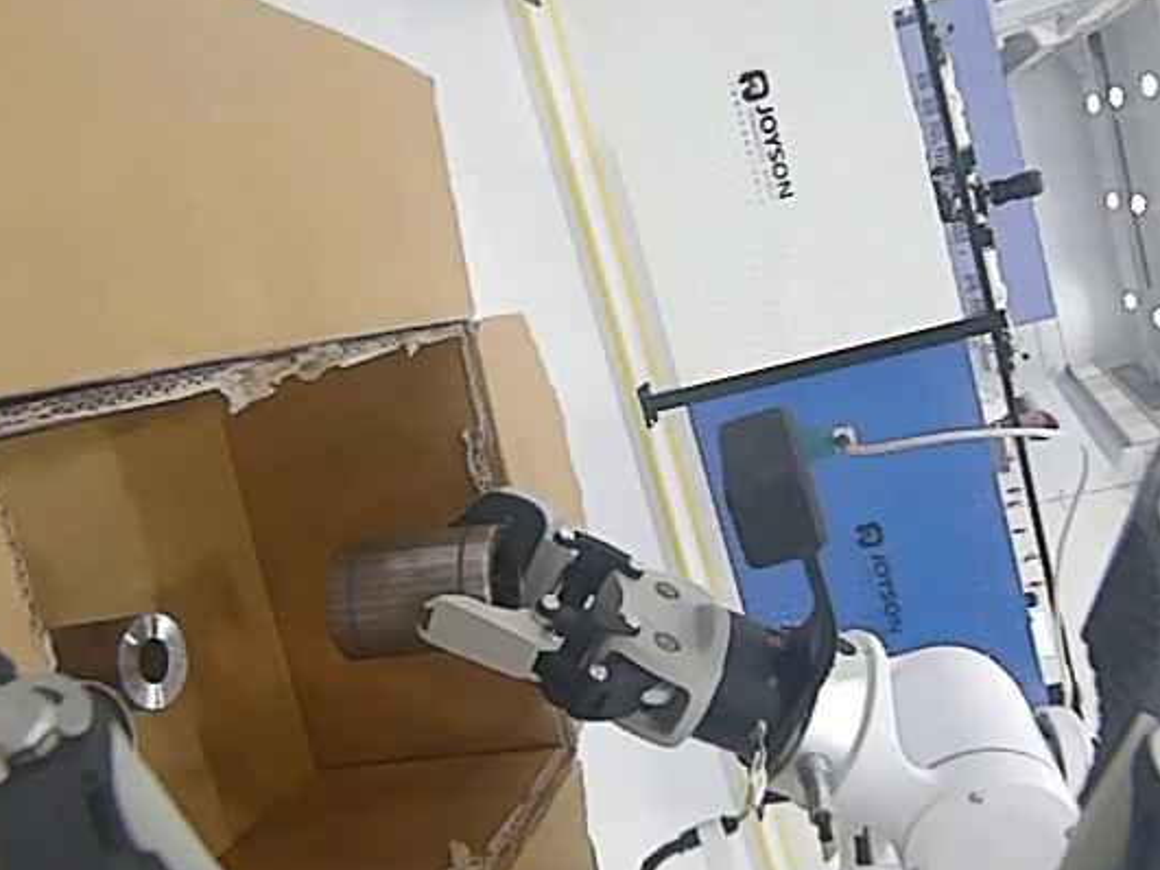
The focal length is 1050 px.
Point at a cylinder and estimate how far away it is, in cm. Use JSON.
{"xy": [385, 582], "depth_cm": 42.3}
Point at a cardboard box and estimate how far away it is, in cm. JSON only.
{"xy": [191, 213], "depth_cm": 30.8}
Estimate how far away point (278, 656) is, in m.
0.56
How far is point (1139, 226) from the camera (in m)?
7.17
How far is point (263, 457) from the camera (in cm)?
55.4
